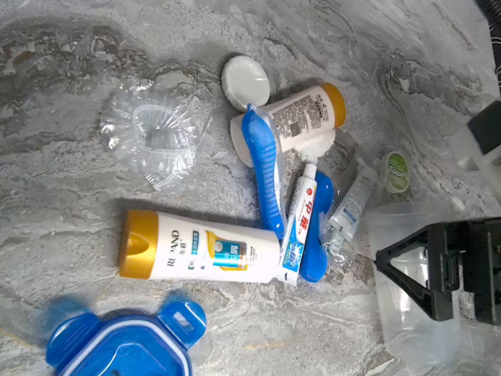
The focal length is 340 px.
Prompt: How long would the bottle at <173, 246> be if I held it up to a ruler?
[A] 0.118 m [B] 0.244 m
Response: A

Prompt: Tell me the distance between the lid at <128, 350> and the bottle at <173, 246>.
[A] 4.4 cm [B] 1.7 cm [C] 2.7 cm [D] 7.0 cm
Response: D

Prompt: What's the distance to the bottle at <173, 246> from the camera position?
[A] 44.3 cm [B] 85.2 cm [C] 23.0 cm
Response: C

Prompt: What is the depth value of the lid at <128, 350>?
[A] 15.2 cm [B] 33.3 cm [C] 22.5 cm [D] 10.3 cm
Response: C

